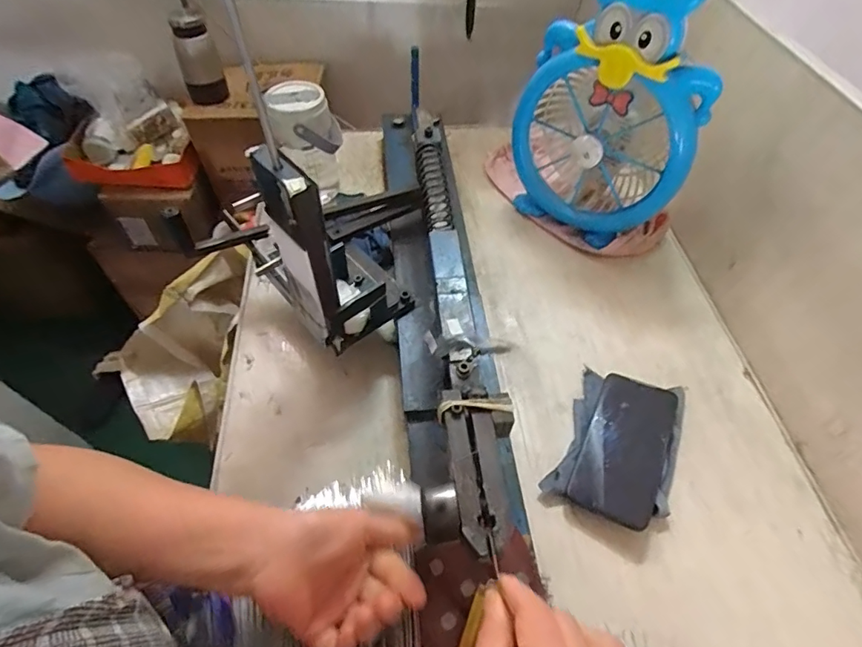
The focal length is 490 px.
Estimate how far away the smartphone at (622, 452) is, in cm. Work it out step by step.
Opposite edges: (653, 385), (608, 520)
Real size across the line of sight ≈ 14.7 cm
Size in pixels = sqrt((653 - 608)^2 + (520 - 385)^2) = 142 px
Distance from the camera = focal length * real size / size in pixels = 490 * 14.7 / 142 = 50.7 cm
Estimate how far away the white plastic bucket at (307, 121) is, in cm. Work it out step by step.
Opposite edges: (263, 93), (338, 149)
Real size across the line of sight ≈ 12.4 cm
Size in pixels = sqrt((338 - 263)^2 + (149 - 93)^2) = 94 px
Distance from the camera = focal length * real size / size in pixels = 490 * 12.4 / 94 = 64.6 cm
